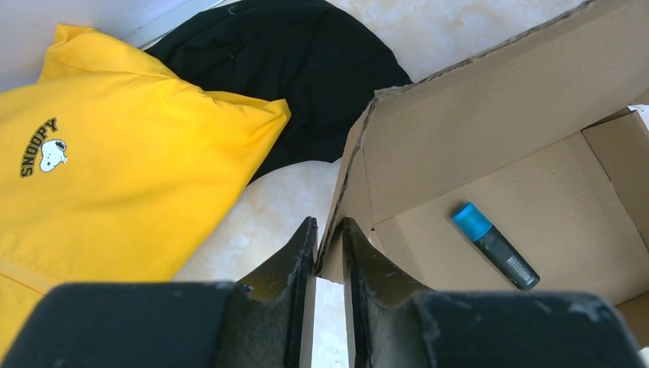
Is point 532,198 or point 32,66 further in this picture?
point 32,66

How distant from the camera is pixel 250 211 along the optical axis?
14.28 inches

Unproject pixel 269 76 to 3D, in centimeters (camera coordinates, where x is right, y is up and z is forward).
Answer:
(-6.5, 11.6, 35.5)

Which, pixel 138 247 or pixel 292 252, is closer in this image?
pixel 292 252

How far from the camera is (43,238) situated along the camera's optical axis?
308mm

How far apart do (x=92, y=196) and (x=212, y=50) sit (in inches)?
7.44

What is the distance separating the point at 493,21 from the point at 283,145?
27.1 centimetres

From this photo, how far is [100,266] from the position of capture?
0.307 m

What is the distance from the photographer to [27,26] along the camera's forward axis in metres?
0.330

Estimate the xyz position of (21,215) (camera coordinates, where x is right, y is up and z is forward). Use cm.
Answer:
(-29.3, -3.0, 31.1)

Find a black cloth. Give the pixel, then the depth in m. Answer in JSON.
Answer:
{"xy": [298, 69], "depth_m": 0.358}

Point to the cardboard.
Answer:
(490, 130)

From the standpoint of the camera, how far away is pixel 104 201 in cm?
31.2

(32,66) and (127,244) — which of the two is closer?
(127,244)

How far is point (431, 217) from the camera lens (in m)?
0.350

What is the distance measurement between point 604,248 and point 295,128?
1.126ft

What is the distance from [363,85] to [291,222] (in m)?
0.167

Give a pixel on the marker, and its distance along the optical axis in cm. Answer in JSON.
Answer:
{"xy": [494, 245], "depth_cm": 33.0}

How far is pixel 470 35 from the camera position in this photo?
0.365m

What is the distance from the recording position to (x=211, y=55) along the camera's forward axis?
13.86 inches
